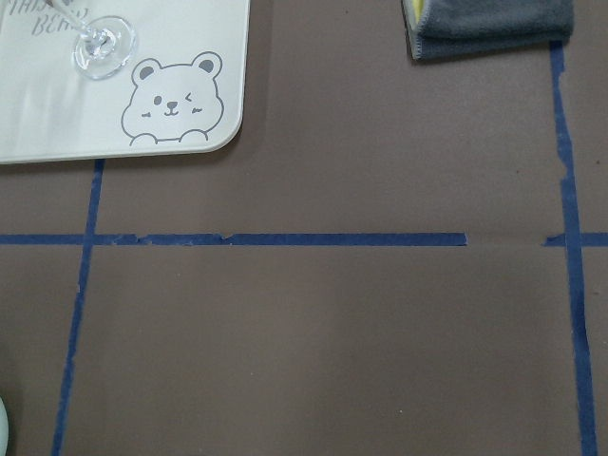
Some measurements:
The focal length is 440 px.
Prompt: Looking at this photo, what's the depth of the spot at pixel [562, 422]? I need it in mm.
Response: ~290 mm

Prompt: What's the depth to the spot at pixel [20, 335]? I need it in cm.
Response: ~39.3 cm

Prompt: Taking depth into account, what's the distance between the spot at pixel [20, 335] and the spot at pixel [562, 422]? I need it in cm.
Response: ~44.0 cm

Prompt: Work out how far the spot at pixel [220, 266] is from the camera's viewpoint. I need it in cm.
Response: ~36.7 cm

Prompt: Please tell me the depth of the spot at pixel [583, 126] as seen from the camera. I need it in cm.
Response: ~32.9 cm

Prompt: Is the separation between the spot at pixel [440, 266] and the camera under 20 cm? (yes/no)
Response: no

